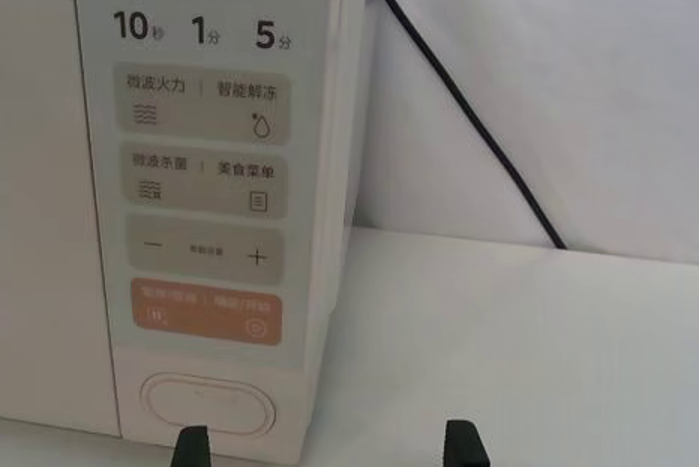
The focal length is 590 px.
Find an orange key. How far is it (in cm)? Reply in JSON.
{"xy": [207, 313], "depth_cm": 22.0}
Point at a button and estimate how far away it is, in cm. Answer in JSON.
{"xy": [207, 406], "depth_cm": 24.1}
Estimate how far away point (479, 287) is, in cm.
42.1
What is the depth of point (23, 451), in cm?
26.8
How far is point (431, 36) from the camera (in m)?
0.43
